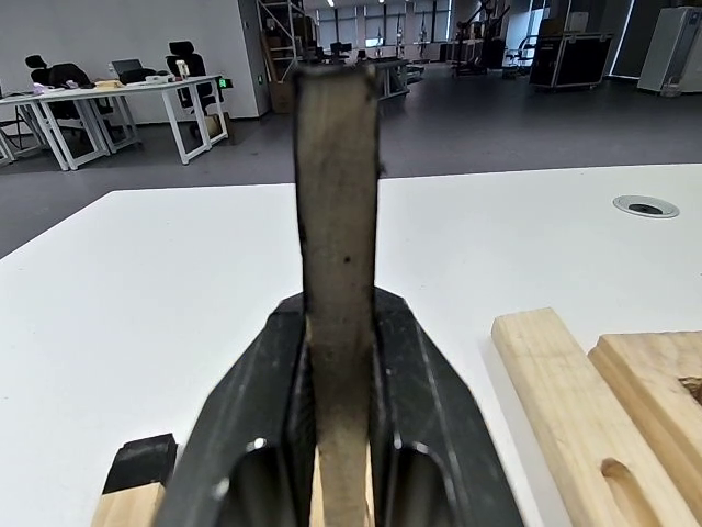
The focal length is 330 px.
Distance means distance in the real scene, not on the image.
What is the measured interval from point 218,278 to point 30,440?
0.170 m

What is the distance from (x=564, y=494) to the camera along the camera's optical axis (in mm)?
144

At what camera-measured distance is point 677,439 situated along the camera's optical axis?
14.0 centimetres

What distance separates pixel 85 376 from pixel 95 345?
0.031 meters

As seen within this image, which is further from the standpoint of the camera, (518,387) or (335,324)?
(518,387)

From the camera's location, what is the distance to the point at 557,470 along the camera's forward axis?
15.2 cm

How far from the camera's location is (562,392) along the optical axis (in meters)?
0.168

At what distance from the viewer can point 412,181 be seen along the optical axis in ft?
1.569

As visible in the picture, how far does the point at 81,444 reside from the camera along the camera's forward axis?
7.47 inches

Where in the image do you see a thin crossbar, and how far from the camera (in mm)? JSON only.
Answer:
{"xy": [338, 198], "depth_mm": 58}

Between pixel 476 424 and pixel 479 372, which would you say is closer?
pixel 476 424

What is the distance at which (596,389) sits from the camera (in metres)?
0.168

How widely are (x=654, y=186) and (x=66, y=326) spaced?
64.7 cm

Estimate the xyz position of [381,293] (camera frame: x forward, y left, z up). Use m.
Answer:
(0.080, -0.007, -0.003)

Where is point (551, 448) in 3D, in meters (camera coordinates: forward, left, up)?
(0.157, -0.095, -0.079)

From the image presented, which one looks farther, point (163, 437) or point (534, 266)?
point (534, 266)

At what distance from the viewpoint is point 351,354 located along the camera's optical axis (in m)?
0.066

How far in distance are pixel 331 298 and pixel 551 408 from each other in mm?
156
